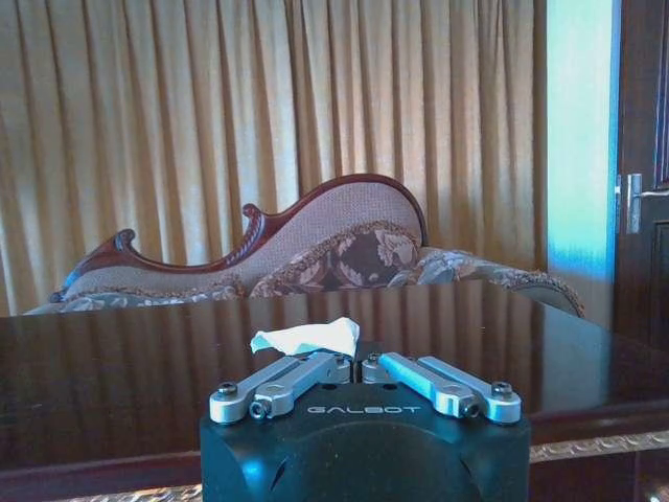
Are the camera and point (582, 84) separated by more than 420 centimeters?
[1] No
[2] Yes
[1] No
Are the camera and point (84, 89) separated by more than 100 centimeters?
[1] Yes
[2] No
[1] Yes
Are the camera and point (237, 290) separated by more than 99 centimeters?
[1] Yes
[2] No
[1] Yes
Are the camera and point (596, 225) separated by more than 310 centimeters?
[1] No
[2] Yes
[1] No
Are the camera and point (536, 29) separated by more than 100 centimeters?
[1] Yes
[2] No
[1] Yes
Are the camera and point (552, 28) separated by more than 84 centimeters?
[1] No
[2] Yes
[2] Yes
